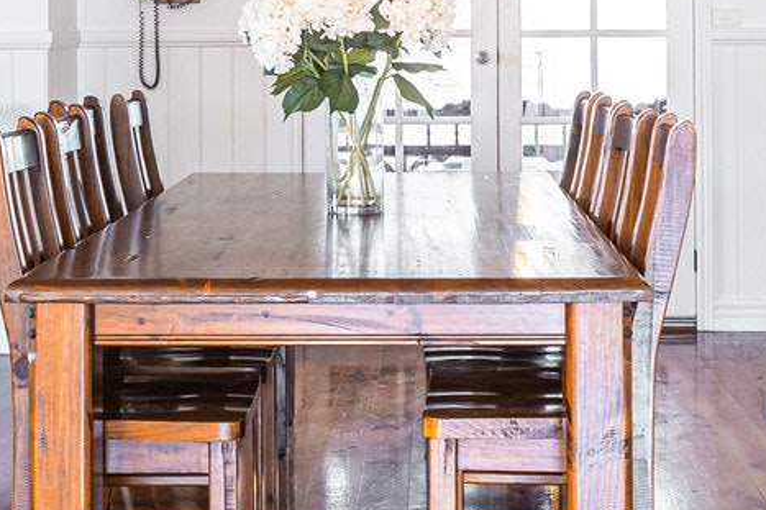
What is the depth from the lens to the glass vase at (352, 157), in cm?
352.1
